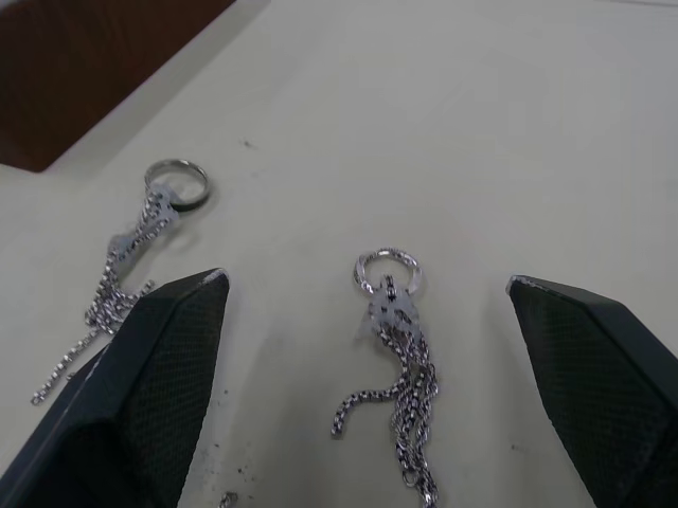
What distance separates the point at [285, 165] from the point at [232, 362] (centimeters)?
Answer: about 7.8cm
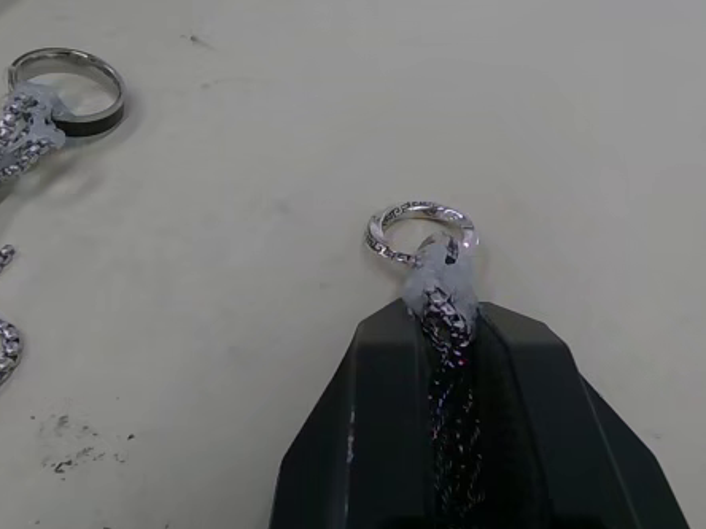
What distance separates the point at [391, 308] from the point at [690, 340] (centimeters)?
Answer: about 5.2cm
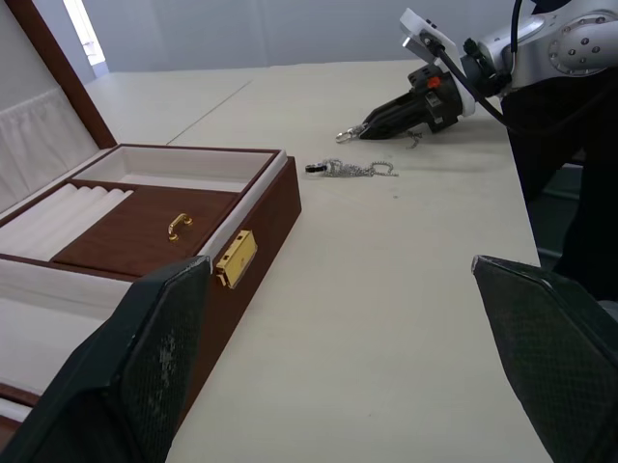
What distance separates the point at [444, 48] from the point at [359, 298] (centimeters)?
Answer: about 25.0cm
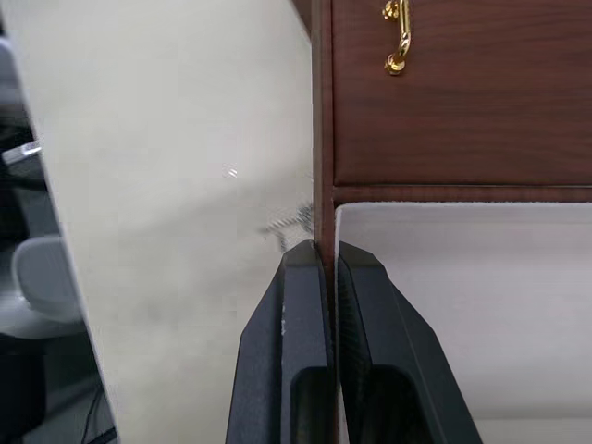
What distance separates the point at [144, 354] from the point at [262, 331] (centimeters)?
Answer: about 14.7cm
